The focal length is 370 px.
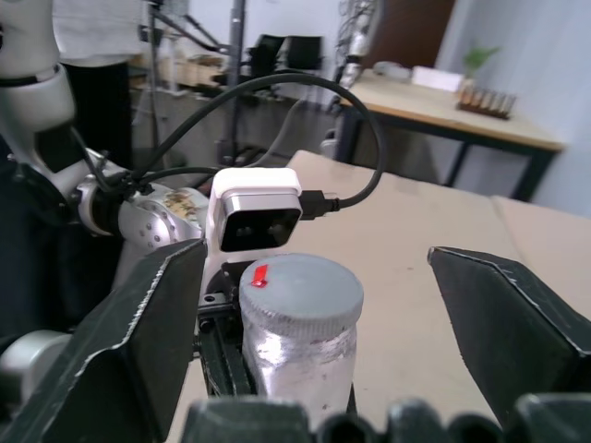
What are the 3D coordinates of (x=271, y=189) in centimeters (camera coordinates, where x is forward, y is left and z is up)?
(17.9, 1.0, 1.4)

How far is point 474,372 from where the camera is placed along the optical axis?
3.27 inches

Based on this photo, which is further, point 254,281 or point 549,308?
point 254,281

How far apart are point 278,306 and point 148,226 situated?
0.210m

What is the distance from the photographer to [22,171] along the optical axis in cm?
30.6

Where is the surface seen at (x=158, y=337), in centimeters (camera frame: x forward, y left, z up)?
(6.8, 2.5, -2.2)

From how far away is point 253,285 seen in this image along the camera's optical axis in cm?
12.3

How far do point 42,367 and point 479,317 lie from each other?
38.1 cm

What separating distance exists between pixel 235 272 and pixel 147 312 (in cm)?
12.5

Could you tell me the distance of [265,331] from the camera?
11.4cm

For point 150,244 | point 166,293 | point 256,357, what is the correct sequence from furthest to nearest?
1. point 150,244
2. point 256,357
3. point 166,293

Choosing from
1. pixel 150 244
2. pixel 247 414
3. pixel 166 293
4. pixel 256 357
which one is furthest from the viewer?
pixel 150 244

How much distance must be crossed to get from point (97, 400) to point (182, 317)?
0.026 metres

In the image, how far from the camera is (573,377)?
0.197ft

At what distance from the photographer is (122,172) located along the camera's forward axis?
31.7cm

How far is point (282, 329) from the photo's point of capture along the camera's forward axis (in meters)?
0.111

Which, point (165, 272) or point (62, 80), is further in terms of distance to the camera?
point (62, 80)

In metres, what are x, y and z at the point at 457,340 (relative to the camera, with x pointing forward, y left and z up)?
(0.090, -0.042, -0.030)

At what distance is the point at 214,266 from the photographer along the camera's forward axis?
0.194m

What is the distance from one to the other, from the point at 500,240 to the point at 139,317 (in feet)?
2.027

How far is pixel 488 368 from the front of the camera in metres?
0.078

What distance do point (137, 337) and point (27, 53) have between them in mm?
320
